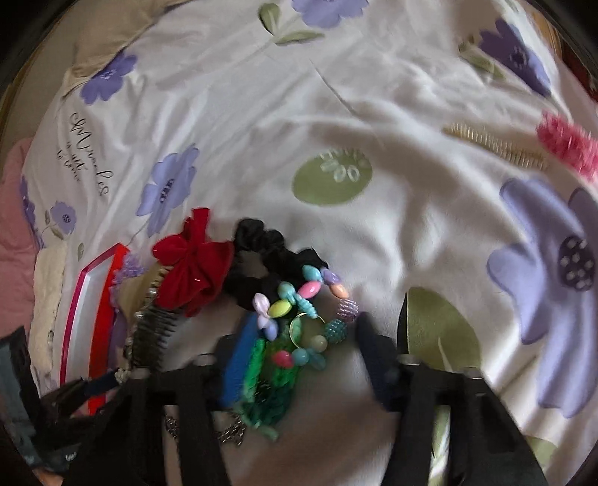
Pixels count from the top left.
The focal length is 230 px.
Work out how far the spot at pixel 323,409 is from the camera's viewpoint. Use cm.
It's roughly 10.0 centimeters from the lens.

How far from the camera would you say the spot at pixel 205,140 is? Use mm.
About 314 millimeters from the camera.

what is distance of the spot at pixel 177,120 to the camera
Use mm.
Roughly 340 millimeters from the viewpoint.

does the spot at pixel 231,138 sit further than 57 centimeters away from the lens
no

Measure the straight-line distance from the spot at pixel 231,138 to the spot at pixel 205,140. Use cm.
I get 6.7 centimeters.

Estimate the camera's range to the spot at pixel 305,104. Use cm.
It's roughly 26.3 centimeters from the lens.

